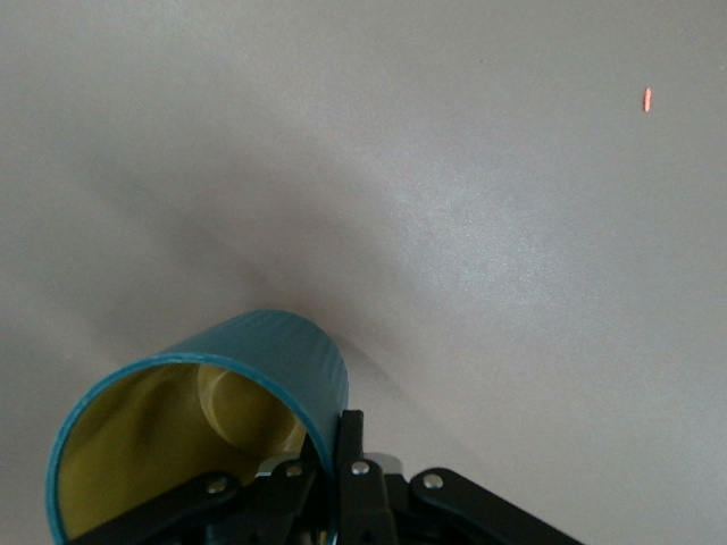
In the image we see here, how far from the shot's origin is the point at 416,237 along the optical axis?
0.229 m

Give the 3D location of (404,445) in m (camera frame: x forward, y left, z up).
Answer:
(0.245, -0.022, -0.096)

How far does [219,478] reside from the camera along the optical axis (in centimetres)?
11.2

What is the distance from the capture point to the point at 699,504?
0.817 ft

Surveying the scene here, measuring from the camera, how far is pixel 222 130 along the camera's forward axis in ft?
0.728

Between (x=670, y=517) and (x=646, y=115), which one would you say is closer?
(x=646, y=115)

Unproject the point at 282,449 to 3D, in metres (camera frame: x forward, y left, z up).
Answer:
(0.207, 0.040, -0.082)

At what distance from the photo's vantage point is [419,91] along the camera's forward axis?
0.219m

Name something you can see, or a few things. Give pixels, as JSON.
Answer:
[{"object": "cup", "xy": [245, 386]}]

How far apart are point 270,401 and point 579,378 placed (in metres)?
0.165

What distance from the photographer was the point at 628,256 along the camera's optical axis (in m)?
0.230

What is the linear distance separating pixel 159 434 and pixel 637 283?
240 mm

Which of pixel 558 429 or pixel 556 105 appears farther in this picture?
pixel 558 429

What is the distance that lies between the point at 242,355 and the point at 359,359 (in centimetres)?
12.0

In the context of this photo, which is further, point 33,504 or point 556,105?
point 33,504

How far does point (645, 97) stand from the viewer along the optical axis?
8.59 inches

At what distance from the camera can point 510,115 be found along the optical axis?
22.1 centimetres

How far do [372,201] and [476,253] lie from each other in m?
0.061
